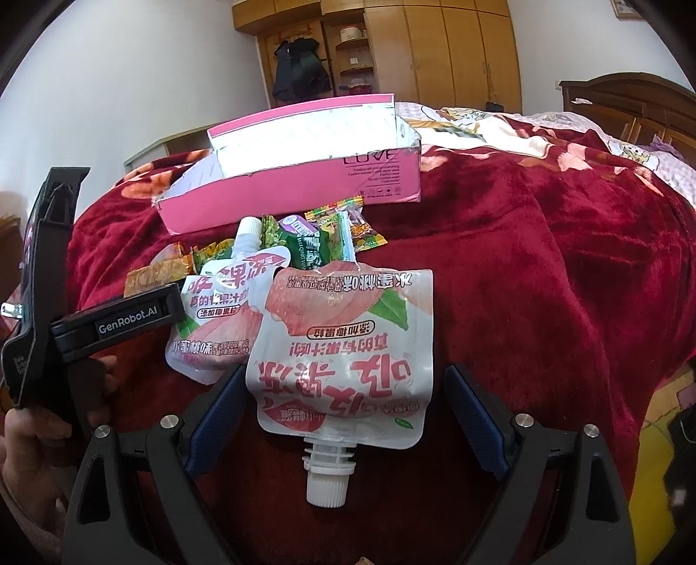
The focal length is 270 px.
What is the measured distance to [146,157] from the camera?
1.087 metres

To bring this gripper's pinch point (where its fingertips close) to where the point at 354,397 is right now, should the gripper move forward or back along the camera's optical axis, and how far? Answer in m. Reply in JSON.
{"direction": "back", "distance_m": 0.042}

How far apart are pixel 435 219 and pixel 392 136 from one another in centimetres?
18.6

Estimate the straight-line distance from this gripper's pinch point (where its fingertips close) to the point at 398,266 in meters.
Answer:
0.074

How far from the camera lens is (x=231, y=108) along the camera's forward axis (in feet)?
6.801

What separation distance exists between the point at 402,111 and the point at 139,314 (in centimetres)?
103.6

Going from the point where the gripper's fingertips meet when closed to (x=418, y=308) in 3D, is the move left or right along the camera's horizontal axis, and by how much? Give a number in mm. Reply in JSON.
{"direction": "right", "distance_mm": 27}

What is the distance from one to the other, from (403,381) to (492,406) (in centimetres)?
3.3

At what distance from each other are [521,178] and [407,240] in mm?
133

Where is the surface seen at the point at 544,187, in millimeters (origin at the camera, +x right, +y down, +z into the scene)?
(200, -108, 204)

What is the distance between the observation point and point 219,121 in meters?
1.930

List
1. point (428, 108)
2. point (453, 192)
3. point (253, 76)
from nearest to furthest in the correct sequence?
point (453, 192) < point (428, 108) < point (253, 76)

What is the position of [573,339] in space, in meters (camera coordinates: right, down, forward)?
(0.112, 0.024, 0.097)

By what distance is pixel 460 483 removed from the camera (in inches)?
3.06

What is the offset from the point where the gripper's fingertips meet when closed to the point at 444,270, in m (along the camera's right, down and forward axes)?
(0.057, -0.050, 0.025)

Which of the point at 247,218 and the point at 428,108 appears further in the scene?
the point at 428,108

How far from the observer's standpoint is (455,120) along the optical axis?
739 millimetres

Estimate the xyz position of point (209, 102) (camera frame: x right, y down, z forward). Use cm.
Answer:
(-127.7, -173.2, 173.7)

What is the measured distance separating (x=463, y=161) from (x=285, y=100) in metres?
3.492

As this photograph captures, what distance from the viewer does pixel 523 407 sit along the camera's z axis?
8.6cm

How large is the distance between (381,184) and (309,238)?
0.095 metres

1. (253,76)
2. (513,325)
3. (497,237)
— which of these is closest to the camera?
(513,325)

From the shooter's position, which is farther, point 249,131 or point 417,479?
point 249,131

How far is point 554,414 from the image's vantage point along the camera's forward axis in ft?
0.261

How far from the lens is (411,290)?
0.365 feet

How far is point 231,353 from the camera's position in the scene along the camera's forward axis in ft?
0.358

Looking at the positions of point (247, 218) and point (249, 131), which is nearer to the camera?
point (247, 218)
